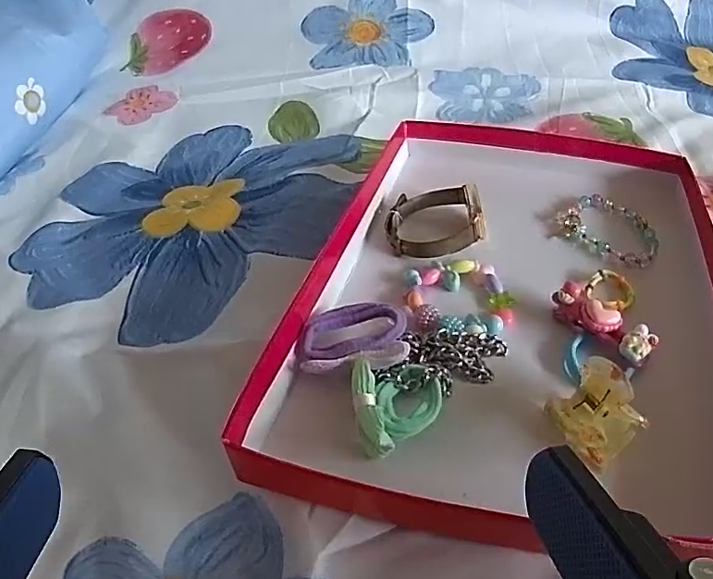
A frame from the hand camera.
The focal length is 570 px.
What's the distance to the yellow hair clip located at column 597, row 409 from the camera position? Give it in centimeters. The depth is 20.7 cm.
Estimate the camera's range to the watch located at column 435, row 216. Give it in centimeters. The camera is 35.3 cm from the watch located at column 435, row 216.
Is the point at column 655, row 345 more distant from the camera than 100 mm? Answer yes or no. yes
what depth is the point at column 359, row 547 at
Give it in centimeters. 19.9 cm or so.
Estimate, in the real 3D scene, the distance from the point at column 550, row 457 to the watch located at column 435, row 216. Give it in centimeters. Approximately 25.7 cm.
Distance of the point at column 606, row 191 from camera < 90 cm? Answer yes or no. yes
